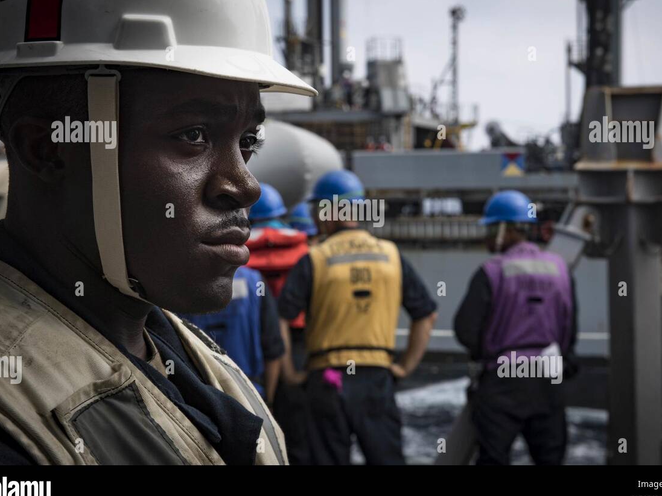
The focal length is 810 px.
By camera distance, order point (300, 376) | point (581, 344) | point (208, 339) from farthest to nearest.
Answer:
point (581, 344)
point (300, 376)
point (208, 339)

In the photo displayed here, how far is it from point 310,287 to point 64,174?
10.1ft

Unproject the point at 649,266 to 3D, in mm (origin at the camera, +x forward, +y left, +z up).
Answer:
(4647, -1842, -105)

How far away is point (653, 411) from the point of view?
462cm

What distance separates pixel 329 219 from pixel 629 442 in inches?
84.8

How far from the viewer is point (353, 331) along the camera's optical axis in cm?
409

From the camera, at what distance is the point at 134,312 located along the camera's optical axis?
1.12 metres

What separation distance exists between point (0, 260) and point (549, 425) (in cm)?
377

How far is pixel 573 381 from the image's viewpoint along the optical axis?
8780mm

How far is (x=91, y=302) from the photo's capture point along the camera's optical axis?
3.54 feet

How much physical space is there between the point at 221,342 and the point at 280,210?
4.37 ft

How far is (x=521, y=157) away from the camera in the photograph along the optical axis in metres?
13.4

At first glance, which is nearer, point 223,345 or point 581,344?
point 223,345

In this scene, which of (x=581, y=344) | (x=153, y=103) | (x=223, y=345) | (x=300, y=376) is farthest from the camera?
(x=581, y=344)

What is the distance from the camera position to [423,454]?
8620 millimetres

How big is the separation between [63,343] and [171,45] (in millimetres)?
391

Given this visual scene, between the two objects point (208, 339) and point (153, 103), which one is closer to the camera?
point (153, 103)

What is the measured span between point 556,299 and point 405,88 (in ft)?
42.3

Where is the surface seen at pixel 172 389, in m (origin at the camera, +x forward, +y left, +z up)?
(1.11, 0.21, -0.19)

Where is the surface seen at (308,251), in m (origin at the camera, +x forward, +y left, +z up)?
(4.23, 0.12, -0.02)

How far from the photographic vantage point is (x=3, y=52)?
3.38 feet

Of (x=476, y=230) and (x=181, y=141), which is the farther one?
(x=476, y=230)

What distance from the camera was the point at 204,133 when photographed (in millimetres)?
1047
